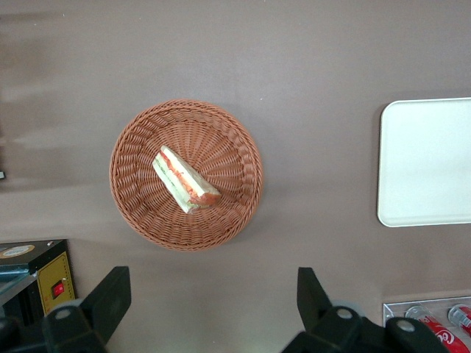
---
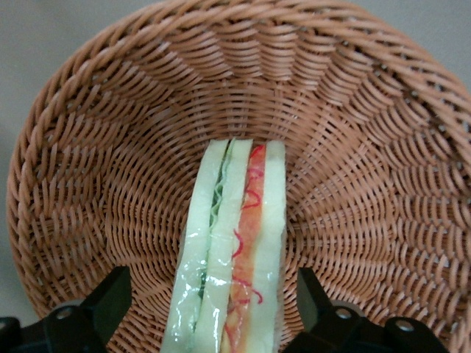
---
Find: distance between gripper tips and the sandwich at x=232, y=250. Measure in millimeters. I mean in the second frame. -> approximately 32 mm
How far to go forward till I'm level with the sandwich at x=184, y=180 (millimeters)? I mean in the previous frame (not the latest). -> approximately 338 mm
